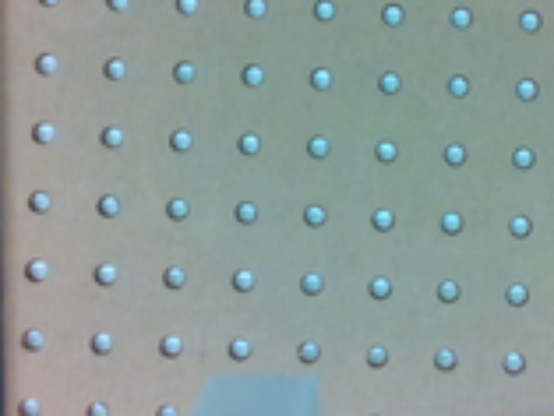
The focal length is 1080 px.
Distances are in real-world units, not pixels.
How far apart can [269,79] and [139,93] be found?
0.049 meters

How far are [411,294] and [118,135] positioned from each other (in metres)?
0.124

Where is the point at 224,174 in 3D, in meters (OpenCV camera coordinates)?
(-0.020, -0.012, 0.405)

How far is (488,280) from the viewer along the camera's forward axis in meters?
0.399

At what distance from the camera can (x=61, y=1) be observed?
40.5cm

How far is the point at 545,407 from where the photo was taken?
40.1cm

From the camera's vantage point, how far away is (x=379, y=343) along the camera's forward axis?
405 mm

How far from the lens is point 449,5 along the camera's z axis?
0.392 metres

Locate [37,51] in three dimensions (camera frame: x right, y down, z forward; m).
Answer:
(-0.088, -0.058, 0.407)

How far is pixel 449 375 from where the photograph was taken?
40.3 centimetres

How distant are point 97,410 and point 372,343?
10.5 cm

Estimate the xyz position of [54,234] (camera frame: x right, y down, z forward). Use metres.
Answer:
(-0.082, 0.009, 0.412)

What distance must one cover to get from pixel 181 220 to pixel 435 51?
0.113m

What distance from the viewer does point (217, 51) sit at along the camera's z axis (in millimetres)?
401

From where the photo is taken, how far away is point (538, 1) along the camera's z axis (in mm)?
389

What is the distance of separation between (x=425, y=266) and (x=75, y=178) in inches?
5.25

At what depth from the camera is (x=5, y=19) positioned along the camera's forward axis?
407 mm

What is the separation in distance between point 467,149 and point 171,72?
114mm
